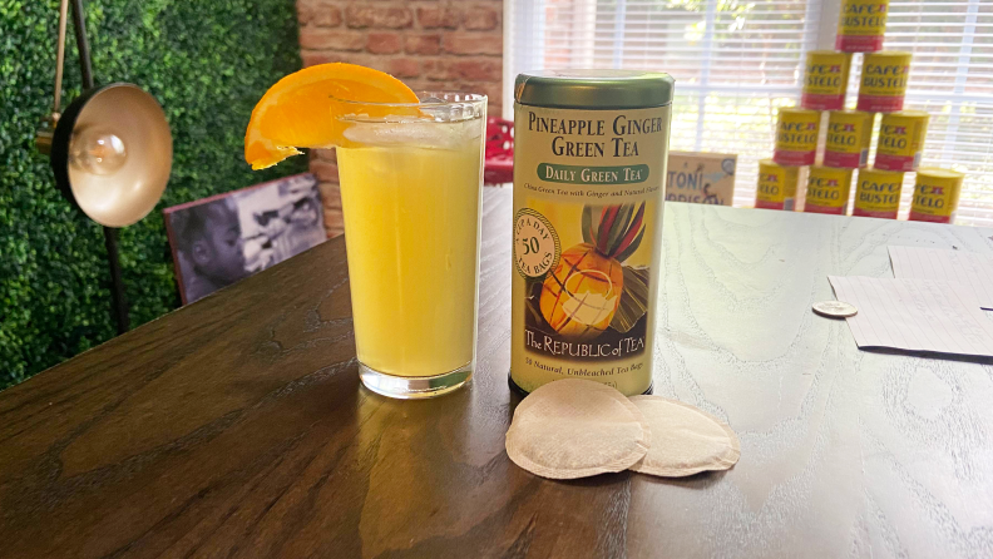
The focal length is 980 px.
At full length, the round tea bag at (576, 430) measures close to 6.5 cm.
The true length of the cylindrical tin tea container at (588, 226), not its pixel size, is 14.7 cm.
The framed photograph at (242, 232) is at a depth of 150.3 cm.
